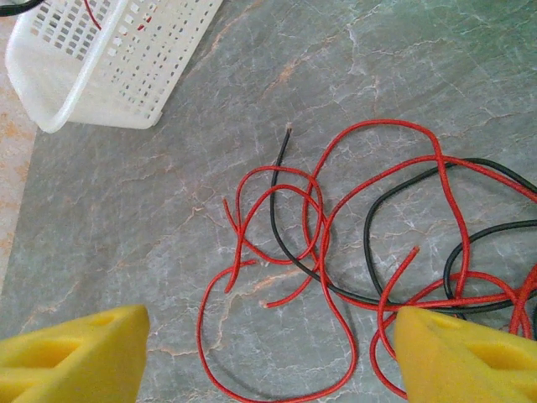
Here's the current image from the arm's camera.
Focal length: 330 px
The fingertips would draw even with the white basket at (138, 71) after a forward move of 27.1cm.
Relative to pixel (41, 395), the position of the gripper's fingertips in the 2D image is higher.
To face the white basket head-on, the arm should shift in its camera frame up.
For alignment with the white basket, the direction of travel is left.
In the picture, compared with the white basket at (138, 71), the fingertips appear lower.
